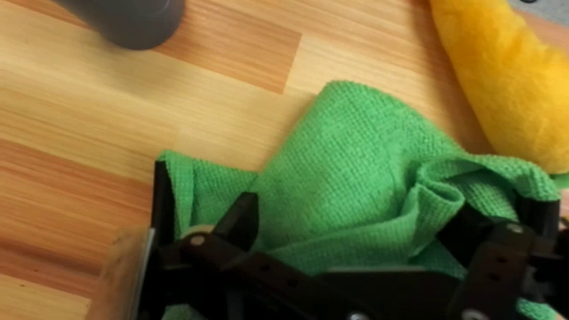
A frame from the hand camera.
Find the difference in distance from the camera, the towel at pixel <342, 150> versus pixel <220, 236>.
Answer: Around 0.032 m.
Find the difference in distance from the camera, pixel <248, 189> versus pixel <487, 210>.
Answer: Around 0.027 m.
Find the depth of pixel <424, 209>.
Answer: Around 0.137 m.
